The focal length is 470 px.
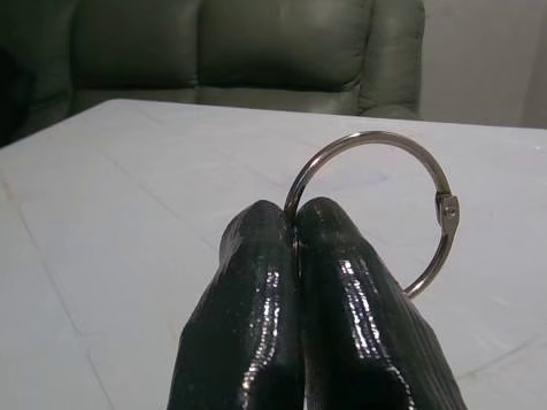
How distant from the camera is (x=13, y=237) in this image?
1.244 feet

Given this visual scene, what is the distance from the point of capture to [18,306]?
0.984 ft

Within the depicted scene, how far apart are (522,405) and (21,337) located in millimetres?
276

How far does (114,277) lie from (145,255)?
0.107 feet

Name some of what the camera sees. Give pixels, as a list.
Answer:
- thin silver metal ring (387,201)

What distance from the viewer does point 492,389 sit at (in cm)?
24.8

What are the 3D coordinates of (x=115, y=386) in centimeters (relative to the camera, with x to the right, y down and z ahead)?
(-8.2, 9.5, 24.2)

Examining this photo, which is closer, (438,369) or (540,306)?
(438,369)

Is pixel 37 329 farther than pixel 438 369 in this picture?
Yes

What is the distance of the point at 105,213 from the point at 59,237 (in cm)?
5.0

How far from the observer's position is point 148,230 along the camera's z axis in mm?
392

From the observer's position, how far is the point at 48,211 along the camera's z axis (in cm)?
42.1

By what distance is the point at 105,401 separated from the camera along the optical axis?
0.765 ft

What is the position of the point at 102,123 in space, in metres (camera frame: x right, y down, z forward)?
(-0.299, -0.143, 0.803)

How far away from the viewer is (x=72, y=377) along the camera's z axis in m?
0.247

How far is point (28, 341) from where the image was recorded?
0.271 m

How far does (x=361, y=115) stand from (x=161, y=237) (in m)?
1.040

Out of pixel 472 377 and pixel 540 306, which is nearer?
pixel 472 377
